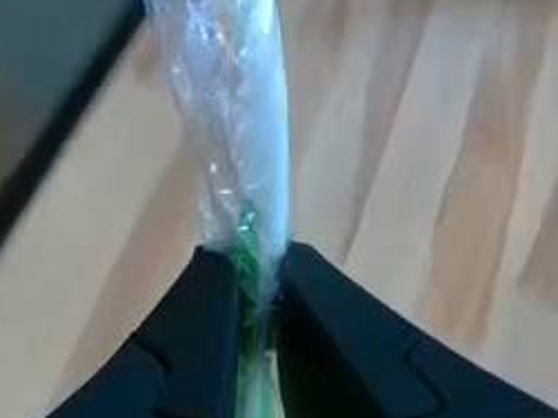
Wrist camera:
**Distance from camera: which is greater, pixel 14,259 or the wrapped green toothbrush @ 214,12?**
pixel 14,259

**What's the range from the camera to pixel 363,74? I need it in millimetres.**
510 mm

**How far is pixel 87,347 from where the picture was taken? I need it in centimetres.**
38.8 cm

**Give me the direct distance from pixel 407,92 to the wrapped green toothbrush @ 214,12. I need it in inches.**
16.3 in

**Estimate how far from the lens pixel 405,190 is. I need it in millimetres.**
471 mm

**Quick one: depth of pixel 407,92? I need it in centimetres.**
51.0 cm

